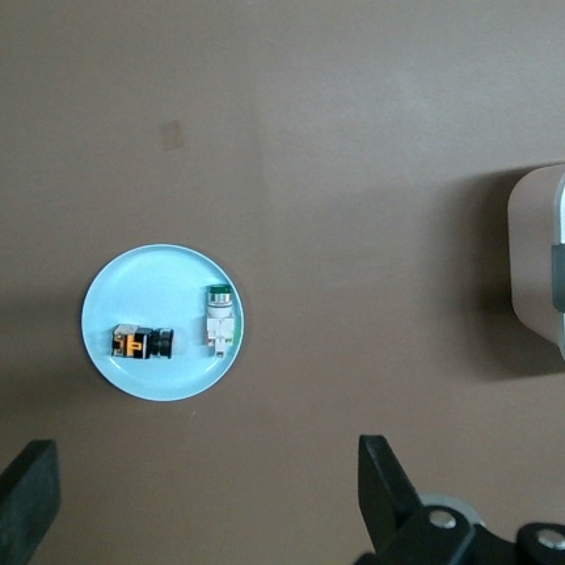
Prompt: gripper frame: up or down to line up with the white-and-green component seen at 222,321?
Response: down

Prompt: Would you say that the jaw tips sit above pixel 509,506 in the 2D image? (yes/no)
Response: Yes

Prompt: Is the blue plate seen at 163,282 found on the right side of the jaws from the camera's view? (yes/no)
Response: No

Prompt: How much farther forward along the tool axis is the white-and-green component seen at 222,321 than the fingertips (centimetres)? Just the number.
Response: 40.2

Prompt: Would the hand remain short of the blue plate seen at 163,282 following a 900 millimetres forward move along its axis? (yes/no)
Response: No

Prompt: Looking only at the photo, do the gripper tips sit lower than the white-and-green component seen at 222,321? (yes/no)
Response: Yes

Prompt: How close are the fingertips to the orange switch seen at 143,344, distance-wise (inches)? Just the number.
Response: 16.6

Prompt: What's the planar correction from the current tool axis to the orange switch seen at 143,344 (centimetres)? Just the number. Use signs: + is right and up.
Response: -10.3, -7.2

